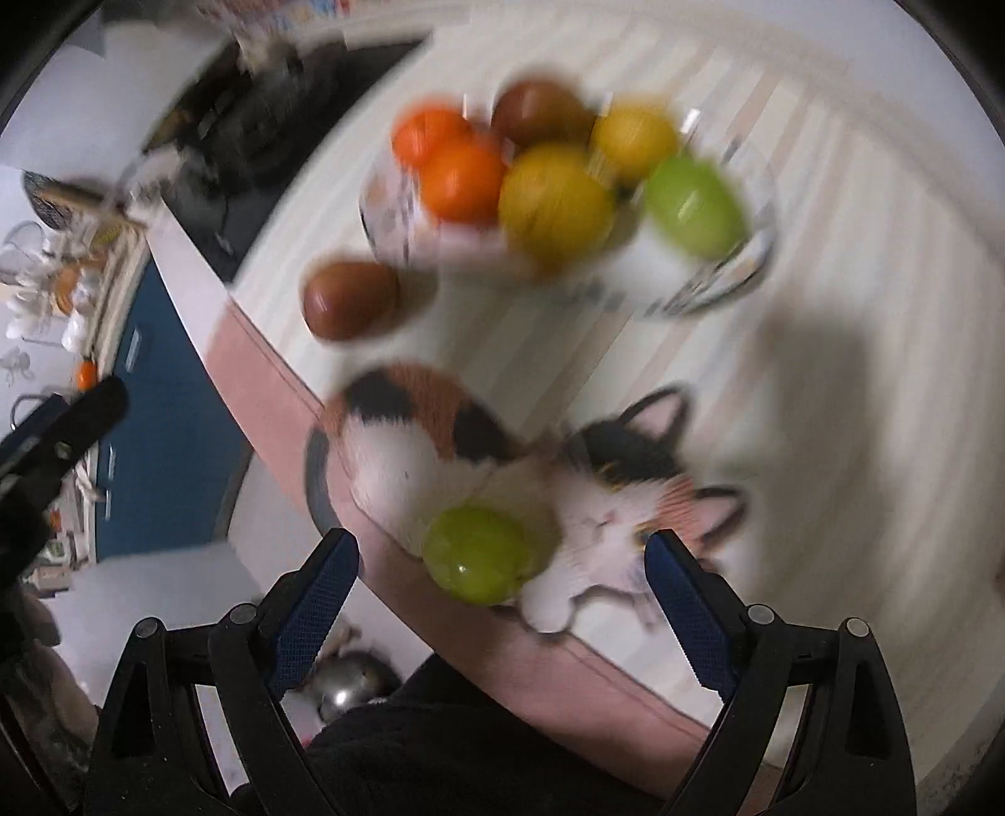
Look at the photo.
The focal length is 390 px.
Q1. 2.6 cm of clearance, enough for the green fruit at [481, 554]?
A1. No.

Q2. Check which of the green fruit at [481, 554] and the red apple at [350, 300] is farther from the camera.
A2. The red apple.

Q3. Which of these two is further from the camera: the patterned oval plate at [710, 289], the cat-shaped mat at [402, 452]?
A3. The cat-shaped mat.

